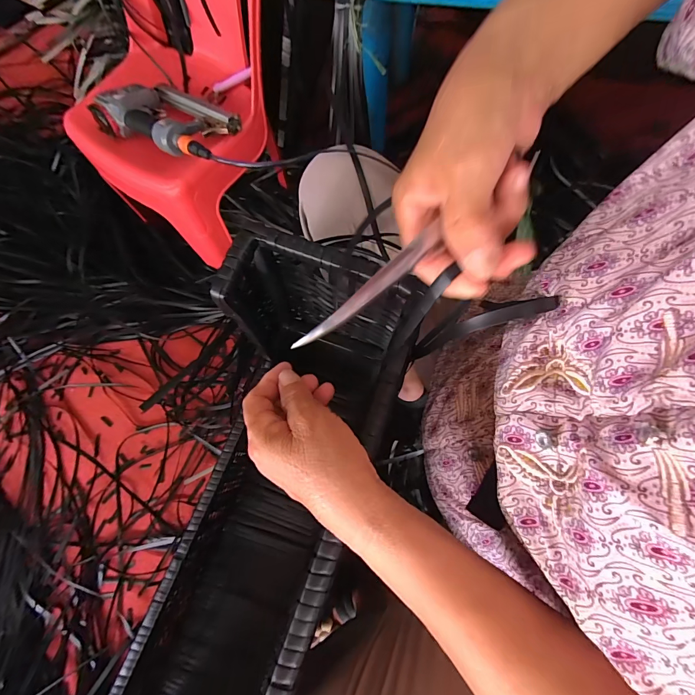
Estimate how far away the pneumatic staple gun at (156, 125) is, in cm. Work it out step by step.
Opposite edges: (104, 91), (233, 134)
Actual span ≈ 24.4 cm
Span in pixels = sqrt((233 - 104)^2 + (134 - 91)^2) = 136 px
Focal length ≈ 360 px
Depth = focal length * actual span / span in pixels = 360 * 24.4 / 136 = 64.6 cm
